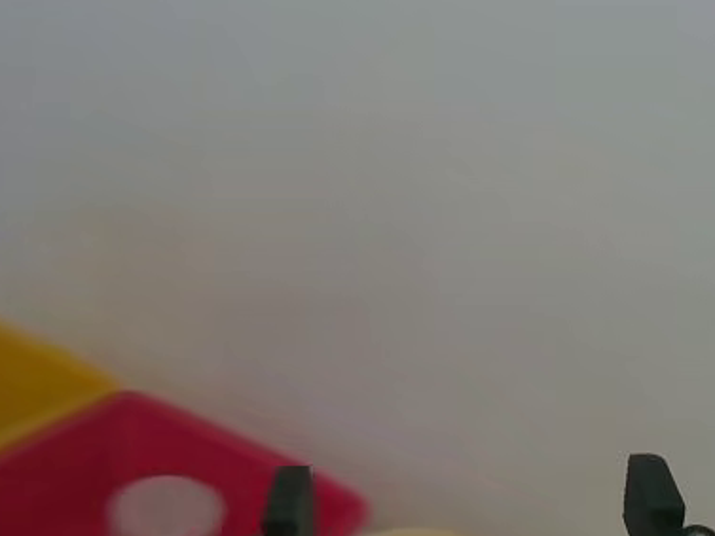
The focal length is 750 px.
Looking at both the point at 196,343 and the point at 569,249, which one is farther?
the point at 196,343

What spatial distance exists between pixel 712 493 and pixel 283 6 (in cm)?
34.9

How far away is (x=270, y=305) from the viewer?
46.3 centimetres

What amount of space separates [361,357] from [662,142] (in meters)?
0.208

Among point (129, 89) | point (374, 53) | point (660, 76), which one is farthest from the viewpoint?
point (129, 89)

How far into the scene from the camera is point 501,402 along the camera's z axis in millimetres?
416

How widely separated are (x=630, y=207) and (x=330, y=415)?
0.220 metres

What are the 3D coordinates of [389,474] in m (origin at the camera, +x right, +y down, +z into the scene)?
(0.020, 0.128, 0.454)

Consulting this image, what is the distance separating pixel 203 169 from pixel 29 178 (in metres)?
0.128

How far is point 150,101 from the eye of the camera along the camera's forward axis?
46.3cm

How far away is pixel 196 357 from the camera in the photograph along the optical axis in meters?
0.490

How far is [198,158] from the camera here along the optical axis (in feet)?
1.507

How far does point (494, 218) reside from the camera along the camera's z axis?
0.391 m

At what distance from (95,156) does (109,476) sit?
199mm

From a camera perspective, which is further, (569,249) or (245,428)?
(245,428)

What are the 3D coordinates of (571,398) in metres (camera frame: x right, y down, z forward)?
(0.118, 0.072, 0.398)

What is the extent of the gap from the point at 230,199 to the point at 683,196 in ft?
0.840

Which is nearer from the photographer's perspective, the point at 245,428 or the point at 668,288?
the point at 668,288

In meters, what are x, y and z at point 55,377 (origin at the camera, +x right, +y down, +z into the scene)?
(-0.195, 0.072, 0.503)

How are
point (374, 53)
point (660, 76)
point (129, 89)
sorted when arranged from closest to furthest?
point (660, 76) → point (374, 53) → point (129, 89)

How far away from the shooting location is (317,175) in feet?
1.408

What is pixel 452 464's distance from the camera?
437 millimetres

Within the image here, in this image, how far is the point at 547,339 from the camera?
0.396 meters
